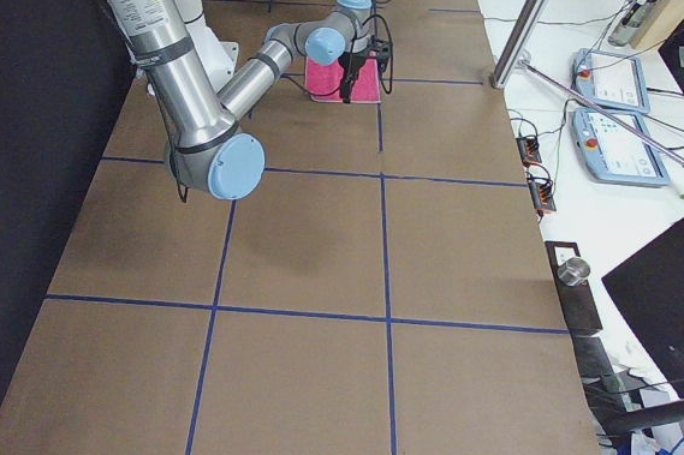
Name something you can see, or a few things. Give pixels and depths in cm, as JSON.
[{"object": "black monitor corner", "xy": [647, 287], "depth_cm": 88.7}, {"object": "black tray under cup", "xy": [581, 311], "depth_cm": 105.8}, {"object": "grey power strip", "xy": [624, 30], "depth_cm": 168.8}, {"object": "long reacher grabber stick", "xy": [642, 137], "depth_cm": 140.7}, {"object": "silver metal cup", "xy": [574, 270], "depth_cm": 109.4}]
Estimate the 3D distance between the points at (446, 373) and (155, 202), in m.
0.820
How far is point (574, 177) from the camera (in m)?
1.369
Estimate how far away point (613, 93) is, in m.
1.901
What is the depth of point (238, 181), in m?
0.761
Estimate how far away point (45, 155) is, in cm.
113.8
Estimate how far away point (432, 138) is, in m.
1.321
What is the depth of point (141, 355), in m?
0.962
